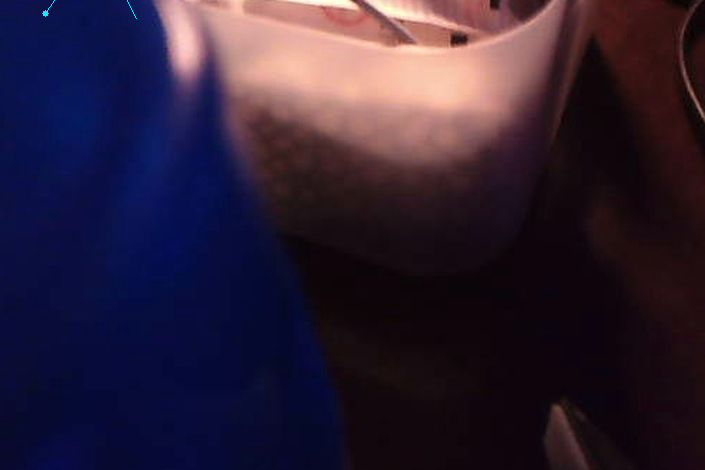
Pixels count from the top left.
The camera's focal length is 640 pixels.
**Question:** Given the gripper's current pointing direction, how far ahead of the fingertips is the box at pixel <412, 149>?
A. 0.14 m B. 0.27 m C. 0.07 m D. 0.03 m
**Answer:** C. 0.07 m

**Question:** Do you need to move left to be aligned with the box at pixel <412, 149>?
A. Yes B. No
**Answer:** B. No

